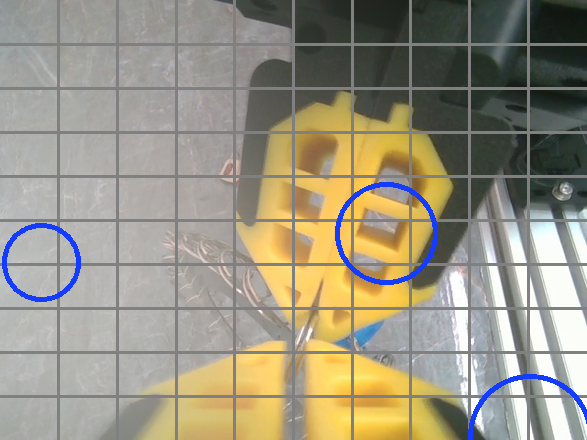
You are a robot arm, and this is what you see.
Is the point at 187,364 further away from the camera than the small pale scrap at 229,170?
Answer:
no
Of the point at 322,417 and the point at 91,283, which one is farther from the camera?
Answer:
the point at 91,283
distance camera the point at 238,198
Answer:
92 mm
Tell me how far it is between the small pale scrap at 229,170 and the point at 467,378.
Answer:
249 mm
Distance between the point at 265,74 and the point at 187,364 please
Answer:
230 mm
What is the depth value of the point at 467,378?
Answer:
235 mm
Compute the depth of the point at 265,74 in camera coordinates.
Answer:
77 mm
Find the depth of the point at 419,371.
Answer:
240 mm
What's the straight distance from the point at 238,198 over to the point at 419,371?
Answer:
208 mm
